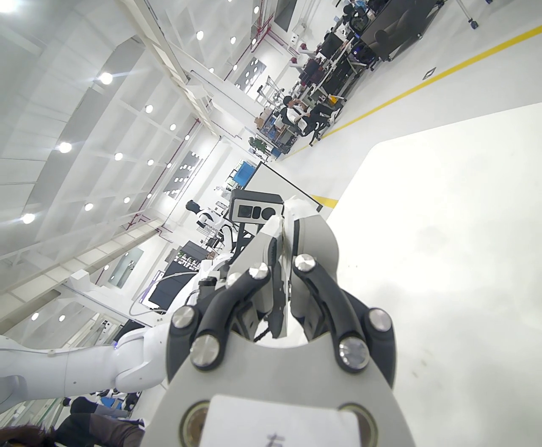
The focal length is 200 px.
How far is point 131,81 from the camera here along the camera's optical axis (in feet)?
11.031

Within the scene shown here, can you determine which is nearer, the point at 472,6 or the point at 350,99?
the point at 472,6

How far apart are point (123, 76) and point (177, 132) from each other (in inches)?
100.64

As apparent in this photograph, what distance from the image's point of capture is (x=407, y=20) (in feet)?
8.093

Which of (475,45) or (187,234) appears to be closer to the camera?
(475,45)

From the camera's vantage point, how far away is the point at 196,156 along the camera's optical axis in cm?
636.0

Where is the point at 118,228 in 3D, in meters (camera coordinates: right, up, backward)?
(-4.429, -0.457, -5.479)

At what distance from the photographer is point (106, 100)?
10.214ft

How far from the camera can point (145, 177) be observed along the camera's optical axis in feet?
17.428

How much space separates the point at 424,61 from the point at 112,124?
4877mm

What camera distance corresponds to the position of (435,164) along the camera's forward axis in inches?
14.62

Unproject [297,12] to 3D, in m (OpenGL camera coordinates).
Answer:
(0.576, 5.323, -5.132)

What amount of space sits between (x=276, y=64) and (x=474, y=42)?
5.744 m

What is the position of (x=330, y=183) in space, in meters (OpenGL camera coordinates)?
(0.724, 0.388, -2.667)

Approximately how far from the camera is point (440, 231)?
0.296 meters

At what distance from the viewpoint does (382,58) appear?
10.267ft

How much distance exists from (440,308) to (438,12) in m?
4.340

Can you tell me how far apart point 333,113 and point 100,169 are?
16.523 ft

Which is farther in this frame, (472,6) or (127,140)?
(127,140)

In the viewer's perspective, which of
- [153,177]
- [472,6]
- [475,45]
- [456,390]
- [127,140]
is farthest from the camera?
[153,177]

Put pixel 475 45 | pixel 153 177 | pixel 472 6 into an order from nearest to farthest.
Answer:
1. pixel 475 45
2. pixel 472 6
3. pixel 153 177

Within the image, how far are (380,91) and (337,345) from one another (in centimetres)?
375.2

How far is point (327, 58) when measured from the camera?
396.4cm
